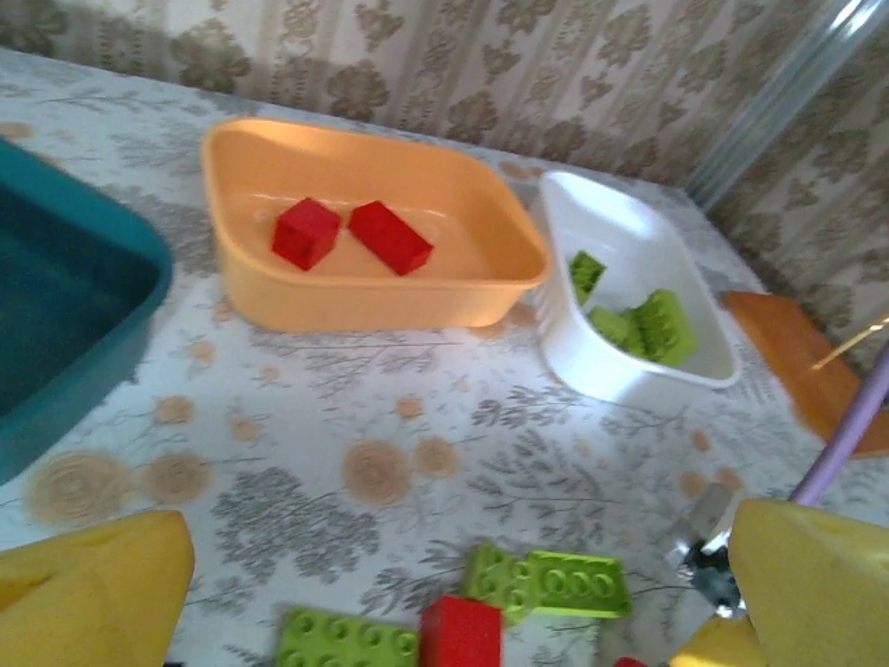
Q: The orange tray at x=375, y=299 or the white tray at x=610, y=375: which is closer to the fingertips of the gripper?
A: orange tray
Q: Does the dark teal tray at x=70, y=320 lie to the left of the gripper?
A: Yes
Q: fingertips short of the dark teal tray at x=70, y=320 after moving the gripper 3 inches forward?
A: Yes
